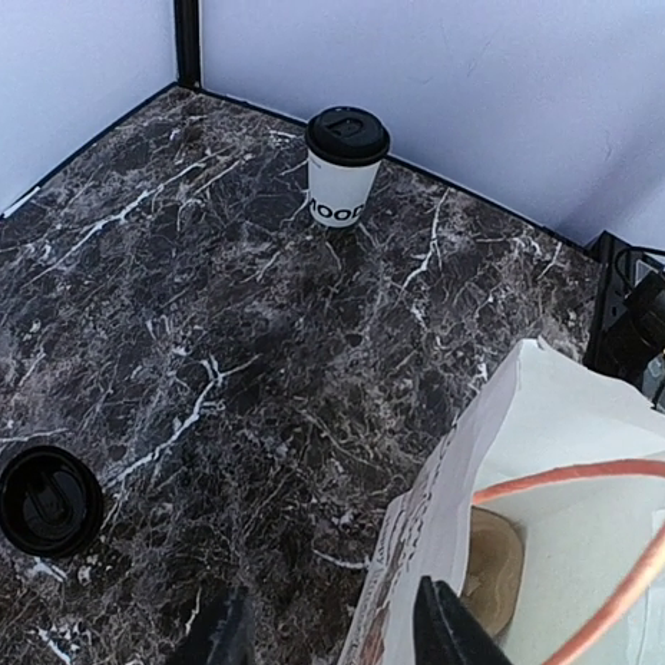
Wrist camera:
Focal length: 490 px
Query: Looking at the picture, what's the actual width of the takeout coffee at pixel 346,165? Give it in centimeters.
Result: 7.3 centimeters
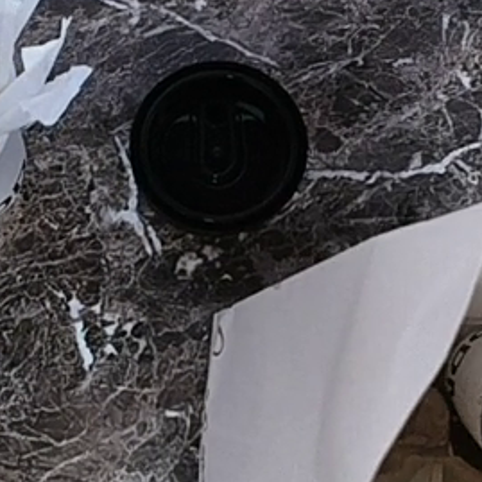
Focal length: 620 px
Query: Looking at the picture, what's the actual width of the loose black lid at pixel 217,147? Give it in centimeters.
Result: 9.0 centimeters
